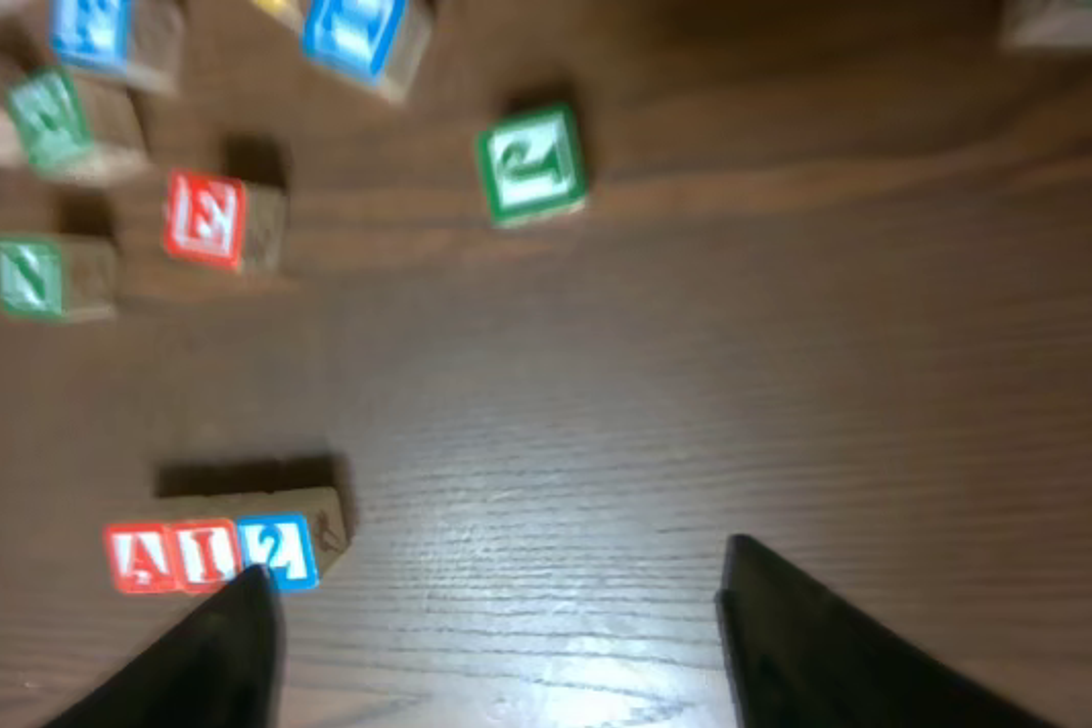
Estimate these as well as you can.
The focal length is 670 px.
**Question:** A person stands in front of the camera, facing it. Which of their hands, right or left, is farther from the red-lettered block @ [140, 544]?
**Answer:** Left.

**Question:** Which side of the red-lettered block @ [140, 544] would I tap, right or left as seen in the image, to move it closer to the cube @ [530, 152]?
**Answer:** Left.

